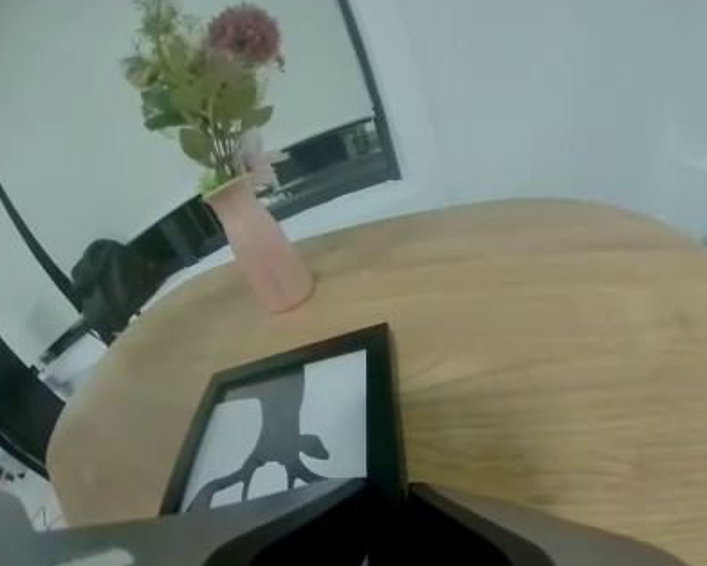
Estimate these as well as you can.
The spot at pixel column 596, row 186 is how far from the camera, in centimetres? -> Around 68.6cm
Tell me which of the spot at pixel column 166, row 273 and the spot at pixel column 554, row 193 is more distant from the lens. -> The spot at pixel column 166, row 273
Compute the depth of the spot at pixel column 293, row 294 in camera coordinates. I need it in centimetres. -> Around 28.1cm
